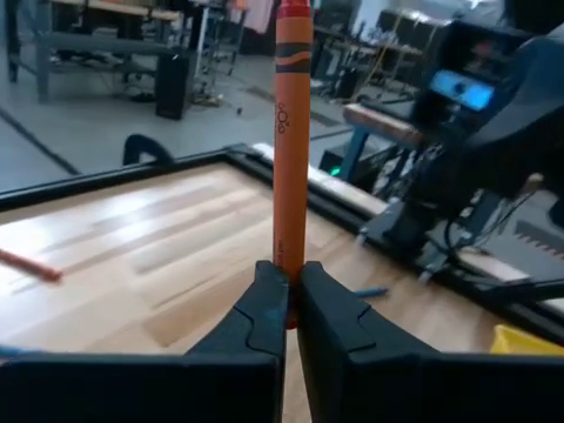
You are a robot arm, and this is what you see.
The point at (470, 341) and the orange crayon located at (289, 140): which is further from the camera?
The farther one is the point at (470, 341).
Quick check: how far is the point at (81, 148) from the orange crayon located at (289, 140)?
Approximately 2874 mm.
The point at (214, 294) vs the point at (220, 186): is the first one farther from the camera? (yes/no)
No
What distance separates the point at (142, 213) from the camera?
514 mm, roughly.
Going by depth from the camera, is the point at (79, 66) the nearer one relative to the point at (81, 148)? (yes/no)
No
